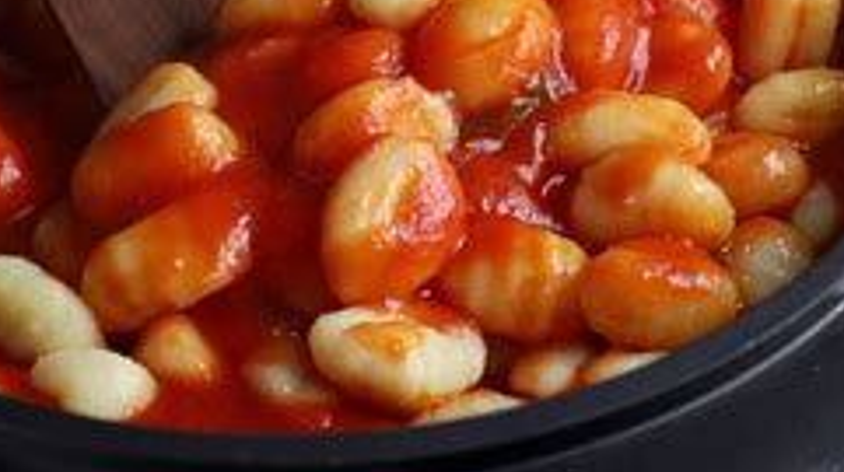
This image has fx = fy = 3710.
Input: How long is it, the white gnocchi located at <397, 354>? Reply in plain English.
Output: 36 mm end to end.
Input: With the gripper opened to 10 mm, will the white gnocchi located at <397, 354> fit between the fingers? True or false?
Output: false
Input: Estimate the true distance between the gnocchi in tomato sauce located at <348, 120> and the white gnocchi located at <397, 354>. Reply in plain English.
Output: Looks like 59 mm.
